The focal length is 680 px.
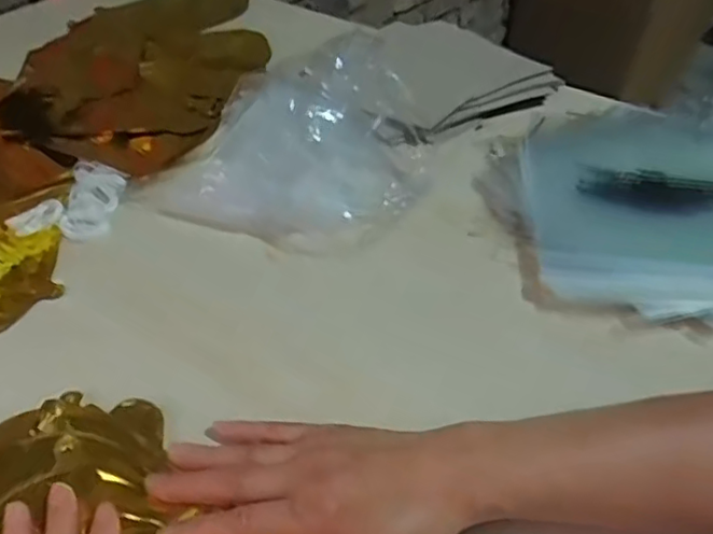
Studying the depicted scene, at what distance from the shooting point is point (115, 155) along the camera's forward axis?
0.64 m

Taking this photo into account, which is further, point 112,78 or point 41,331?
point 112,78

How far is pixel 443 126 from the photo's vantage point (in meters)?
0.69

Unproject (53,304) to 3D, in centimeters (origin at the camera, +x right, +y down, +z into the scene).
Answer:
(-23.1, 2.8, 48.9)

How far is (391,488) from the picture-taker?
13.57 inches

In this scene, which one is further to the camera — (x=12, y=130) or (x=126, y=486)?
(x=12, y=130)

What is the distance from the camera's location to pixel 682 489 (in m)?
0.36

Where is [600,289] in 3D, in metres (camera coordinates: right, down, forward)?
(0.170, 0.017, 0.513)

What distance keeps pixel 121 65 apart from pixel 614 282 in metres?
0.72

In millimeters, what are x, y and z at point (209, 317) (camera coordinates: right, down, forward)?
(-107, 37, 482)

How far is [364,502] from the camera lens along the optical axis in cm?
34.1

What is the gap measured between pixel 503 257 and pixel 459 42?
0.959ft

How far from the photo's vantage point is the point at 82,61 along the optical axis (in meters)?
0.92

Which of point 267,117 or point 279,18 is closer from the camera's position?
point 267,117

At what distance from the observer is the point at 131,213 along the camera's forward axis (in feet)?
1.87

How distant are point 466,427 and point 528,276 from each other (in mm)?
182

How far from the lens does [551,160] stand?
24.50 inches

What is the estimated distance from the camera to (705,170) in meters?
0.62

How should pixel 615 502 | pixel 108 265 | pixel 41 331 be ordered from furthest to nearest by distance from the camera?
pixel 108 265, pixel 41 331, pixel 615 502

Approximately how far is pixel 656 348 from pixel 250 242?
0.30 metres

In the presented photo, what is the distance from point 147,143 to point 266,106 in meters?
0.13

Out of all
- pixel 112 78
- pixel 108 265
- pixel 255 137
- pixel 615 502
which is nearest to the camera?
pixel 615 502

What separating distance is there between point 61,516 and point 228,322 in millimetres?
180
